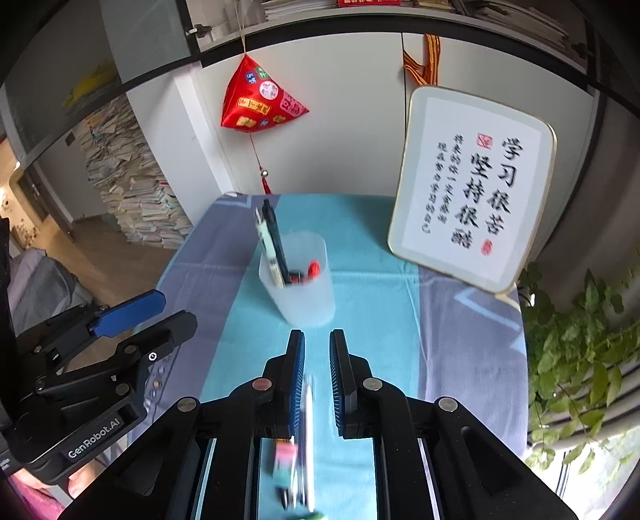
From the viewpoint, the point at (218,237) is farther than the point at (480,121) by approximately 0.23 m.
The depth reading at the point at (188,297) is 0.36 m.
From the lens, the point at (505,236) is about 0.24 m away.
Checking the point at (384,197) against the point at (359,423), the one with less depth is the point at (359,423).
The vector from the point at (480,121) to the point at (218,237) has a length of 0.45 m.
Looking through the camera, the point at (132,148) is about 0.72 m away.
